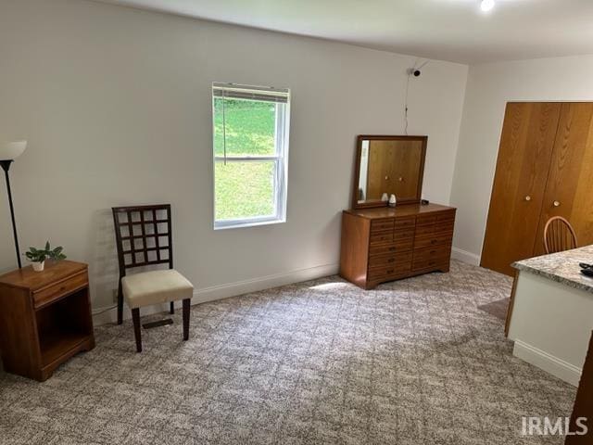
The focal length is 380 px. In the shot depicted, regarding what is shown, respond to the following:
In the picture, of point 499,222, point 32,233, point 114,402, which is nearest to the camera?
point 114,402

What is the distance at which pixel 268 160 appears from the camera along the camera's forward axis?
3.57 m

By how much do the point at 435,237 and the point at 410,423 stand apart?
252 centimetres

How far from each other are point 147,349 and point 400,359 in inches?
70.2

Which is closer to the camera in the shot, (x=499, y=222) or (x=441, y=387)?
(x=441, y=387)

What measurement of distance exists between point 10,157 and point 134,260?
1069 millimetres

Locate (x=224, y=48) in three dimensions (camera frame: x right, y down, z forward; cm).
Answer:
(-58, -140, 308)

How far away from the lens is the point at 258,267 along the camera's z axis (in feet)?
12.2

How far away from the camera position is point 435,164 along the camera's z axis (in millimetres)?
4703

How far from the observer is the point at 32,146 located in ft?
8.32

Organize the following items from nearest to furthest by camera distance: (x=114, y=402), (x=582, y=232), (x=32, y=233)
(x=114, y=402)
(x=32, y=233)
(x=582, y=232)

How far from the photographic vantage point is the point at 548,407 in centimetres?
227

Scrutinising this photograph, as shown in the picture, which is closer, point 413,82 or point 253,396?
point 253,396

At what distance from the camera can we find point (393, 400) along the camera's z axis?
229 centimetres

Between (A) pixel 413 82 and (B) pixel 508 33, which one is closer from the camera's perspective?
(B) pixel 508 33

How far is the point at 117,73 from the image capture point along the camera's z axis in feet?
8.89

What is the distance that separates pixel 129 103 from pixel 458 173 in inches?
152

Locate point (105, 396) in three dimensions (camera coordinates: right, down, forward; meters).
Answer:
(-1.11, 1.01, 2.22)

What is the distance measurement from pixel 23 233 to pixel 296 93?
7.93 feet

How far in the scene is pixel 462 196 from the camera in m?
4.82

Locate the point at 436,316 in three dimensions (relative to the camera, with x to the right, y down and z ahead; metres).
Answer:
(1.23, 0.83, 3.36)

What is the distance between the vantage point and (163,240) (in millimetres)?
3166

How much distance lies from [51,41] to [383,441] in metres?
3.10
